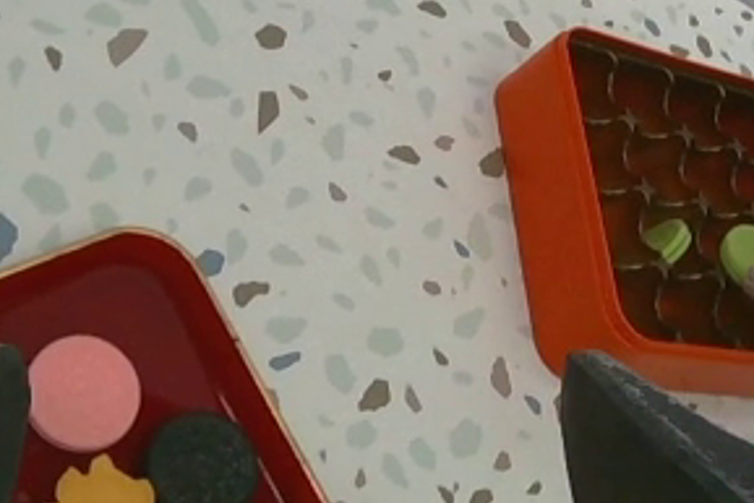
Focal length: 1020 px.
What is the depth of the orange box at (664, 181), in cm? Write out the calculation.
Physical size ≈ 19.4 cm
Opposite edges: (640, 49), (704, 392)
Size in pixels = √((704 − 640)² + (392 − 49)²) = 349 px
Depth = focal length × physical size ÷ size in pixels = 1020 × 19.4 ÷ 349 = 56.7 cm
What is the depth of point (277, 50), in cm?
51.8
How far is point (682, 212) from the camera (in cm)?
55.4
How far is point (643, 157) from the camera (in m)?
0.556
